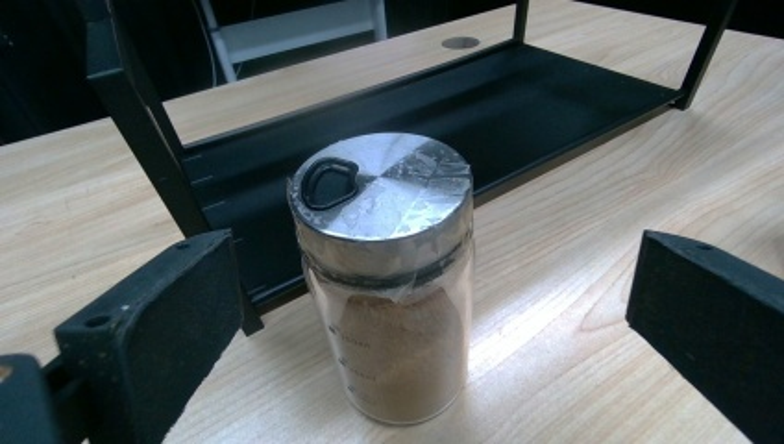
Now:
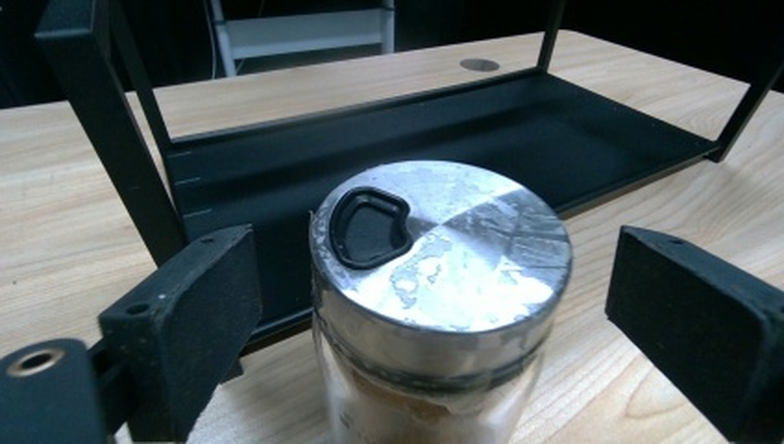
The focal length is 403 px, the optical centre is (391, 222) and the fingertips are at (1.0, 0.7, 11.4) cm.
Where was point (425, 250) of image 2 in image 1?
[366, 194]
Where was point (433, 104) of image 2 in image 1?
[416, 86]
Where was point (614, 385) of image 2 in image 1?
[572, 308]
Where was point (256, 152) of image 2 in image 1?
[258, 148]
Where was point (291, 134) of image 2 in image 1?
[289, 128]
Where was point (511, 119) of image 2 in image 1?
[489, 91]
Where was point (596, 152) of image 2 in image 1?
[565, 114]
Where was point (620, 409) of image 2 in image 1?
[575, 326]
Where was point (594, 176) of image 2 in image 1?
[561, 136]
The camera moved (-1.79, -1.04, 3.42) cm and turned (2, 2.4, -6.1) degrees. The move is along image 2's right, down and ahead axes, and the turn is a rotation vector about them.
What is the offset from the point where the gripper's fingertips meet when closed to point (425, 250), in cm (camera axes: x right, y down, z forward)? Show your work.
Same point in image 1: (366, 194)
Lens distortion: small
Without the rotation = (366, 194) rotated by (-2, -2.4, 6.1) degrees = (351, 205)
Disparity in x = 351 - 425 = -74 px
Pixels from centre = 351 - 391 = -40 px
Depth = (focal length * move right - pixels from centre * move ahead) / disparity = (403 * (-1.79) - (-40) * 3.42) / (-74) = (-721.37 - (-136.8)) / (-74) = -584.57 / (-74) = 7.9 cm
Right of the camera = (x - centre x) * depth / focal length = (425 - 391) * 7.9 / 403 = 0.7 cm
Down from the camera = (y - centre y) * depth / focal length = (250 - 222) * 7.9 / 403 = 0.5 cm
Offset = (right, down, depth) - fingertips = (0.7, 0.5, 7.9) - (1.0, 0.7, 11.4) = (-0.3, -0.2, -3.5) cm
Between the fingers? maybe
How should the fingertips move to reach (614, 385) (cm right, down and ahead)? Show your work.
Same point in image 1: (572, 308)
Lens distortion: small
Without the rotation = (572, 308) rotated by (-2, -2.4, 6.1) degrees = (543, 339)
Disparity in x = 543 - 614 = -71 px
Pixels from centre = 543 - 391 = 152 px
Depth = (focal length * move right - pixels from centre * move ahead) / disparity = (403 * (-1.79) - 152 * 3.42) / (-71) = (-721.37 - 519.84) / (-71) = -1241.21 / (-71) = 17.5 cm
Right of the camera ≈ 9.8 cm
Down from the camera ≈ 7.2 cm
Offset = (right, down, depth) - fingertips = (9.8, 7.2, 17.5) - (1.0, 0.7, 11.4) = (8.8, 6.5, 6.1) cm
Between the fingers? no
